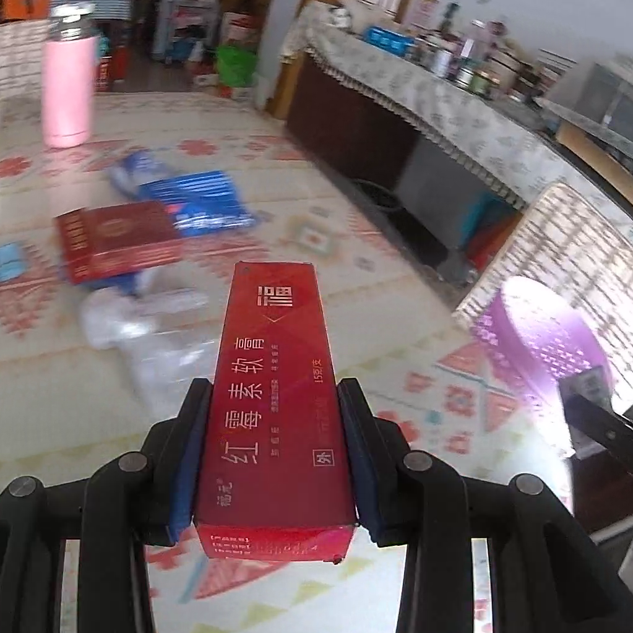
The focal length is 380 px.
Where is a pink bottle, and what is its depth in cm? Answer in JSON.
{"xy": [70, 47], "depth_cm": 31.6}
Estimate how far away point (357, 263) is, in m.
0.38
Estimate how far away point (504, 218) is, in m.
1.16
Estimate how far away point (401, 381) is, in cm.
28.3
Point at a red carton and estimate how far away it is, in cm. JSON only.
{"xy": [273, 494], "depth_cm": 8.5}
